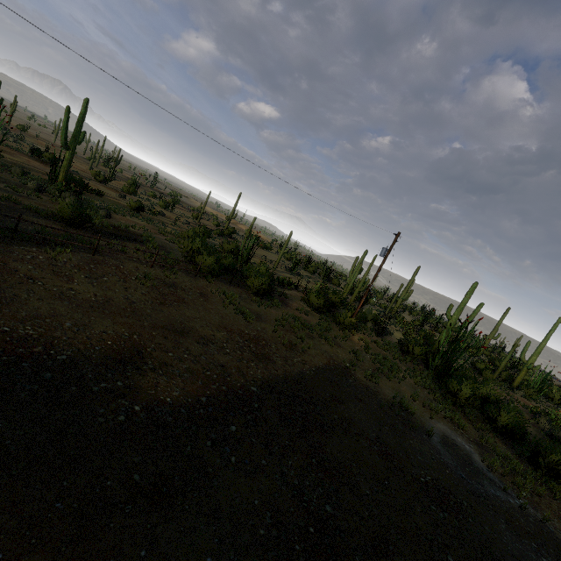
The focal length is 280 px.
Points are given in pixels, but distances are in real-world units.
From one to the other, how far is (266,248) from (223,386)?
187 ft

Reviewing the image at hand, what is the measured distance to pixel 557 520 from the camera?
376 inches

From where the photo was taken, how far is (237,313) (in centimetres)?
1345

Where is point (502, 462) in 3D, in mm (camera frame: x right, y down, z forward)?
(9110, 7457, 11500)

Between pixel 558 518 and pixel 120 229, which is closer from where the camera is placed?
pixel 558 518

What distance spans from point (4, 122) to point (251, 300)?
107 metres

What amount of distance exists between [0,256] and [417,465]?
1416cm

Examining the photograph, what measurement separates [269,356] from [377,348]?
1249 centimetres

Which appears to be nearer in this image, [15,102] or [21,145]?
[21,145]

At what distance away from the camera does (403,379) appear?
1681 cm

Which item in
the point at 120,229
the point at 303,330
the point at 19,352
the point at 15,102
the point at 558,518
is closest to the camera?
the point at 19,352

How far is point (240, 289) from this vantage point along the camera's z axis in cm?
1777

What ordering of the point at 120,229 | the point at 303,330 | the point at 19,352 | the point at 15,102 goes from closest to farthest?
the point at 19,352, the point at 303,330, the point at 120,229, the point at 15,102

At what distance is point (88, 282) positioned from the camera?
9.51 meters

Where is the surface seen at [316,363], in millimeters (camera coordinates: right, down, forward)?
(1586, 3701, 12531)

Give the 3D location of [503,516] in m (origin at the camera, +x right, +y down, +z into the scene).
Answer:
(6.49, 6.87, 8.16)

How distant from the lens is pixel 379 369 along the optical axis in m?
15.7

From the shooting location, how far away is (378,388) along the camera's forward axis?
43.5 ft

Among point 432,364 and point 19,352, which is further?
point 432,364

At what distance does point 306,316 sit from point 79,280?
1333 centimetres

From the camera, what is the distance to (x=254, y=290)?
17.1m

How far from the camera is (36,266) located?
895 cm

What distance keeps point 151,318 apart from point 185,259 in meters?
8.73
